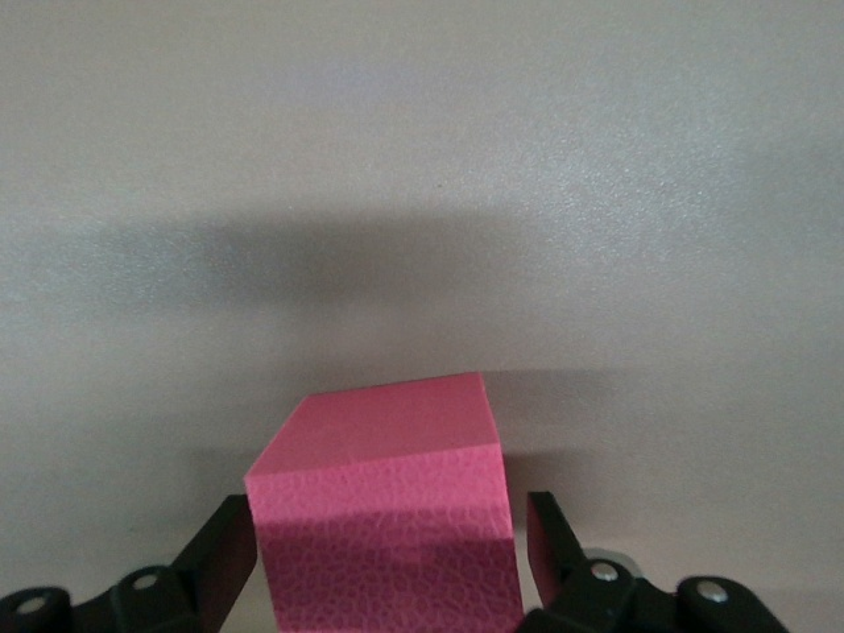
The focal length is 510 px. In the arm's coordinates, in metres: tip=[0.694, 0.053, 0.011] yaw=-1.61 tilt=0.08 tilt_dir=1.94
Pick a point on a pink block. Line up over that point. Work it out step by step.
Pink block: pixel (376, 488)
Spot straight below the gripper: (391, 504)
Gap right in the picture ≈ 0.003 m
Gap up in the picture ≈ 0.027 m
Picture right, in the arm's axes = (cos(yaw), sin(yaw)) = (cos(-1.61), sin(-1.61)) = (-0.039, -0.999)
Picture up, in the arm's axes = (-sin(yaw), cos(yaw)) = (0.999, -0.039)
Move = gap right × picture right + gap up × picture up = 0.003 × (-0.039, -0.999) + 0.027 × (0.999, -0.039) = (0.027, -0.004) m
Goal = tip + move = (0.694, 0.053) + (0.027, -0.004) = (0.721, 0.049) m
Length of the move = √(0.027² + (-0.004)²) = 0.027 m
Lined up to begin with (within 0.02 m)? 0.027 ≥ 0.02, so no
